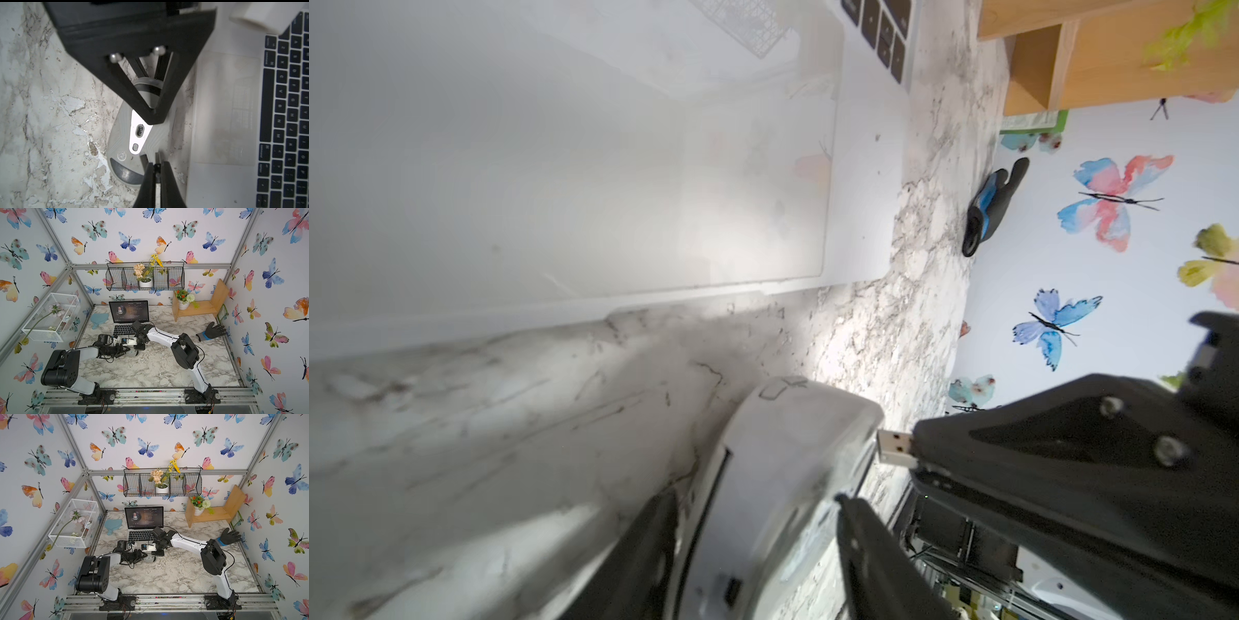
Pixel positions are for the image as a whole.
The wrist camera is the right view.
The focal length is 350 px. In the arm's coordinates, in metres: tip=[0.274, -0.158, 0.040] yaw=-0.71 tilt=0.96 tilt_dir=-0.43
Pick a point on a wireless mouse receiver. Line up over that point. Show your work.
Wireless mouse receiver: pixel (898, 447)
Where the gripper would land: (756, 513)
Offset right in the picture ≈ 0.031 m
Offset up in the picture ≈ 0.013 m
Picture right, in the arm's axes = (cos(yaw), sin(yaw)) = (cos(-0.71), sin(-0.71)) = (0.758, -0.652)
Picture up, in the arm's axes = (-sin(yaw), cos(yaw)) = (0.652, 0.758)
Move = offset right × picture right + offset up × picture up = 0.031 × (0.758, -0.652) + 0.013 × (0.652, 0.758) = (0.032, -0.010) m
New position = tip + move = (0.274, -0.158) + (0.032, -0.010) = (0.306, -0.168) m
Distance to move = √(0.032² + (-0.010)²) = 0.034 m
Lined up before the move (within 0.02 m)? 0.034 ≥ 0.02, so no
